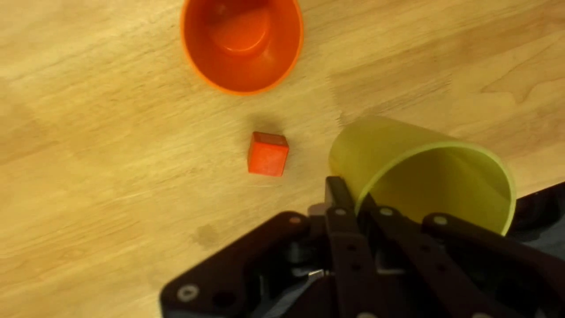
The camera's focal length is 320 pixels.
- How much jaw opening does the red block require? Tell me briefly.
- roughly 4.0 cm
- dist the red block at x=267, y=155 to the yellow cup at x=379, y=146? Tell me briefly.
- Roughly 19.0 cm.
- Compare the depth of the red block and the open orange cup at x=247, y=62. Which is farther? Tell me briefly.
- It would be the red block.
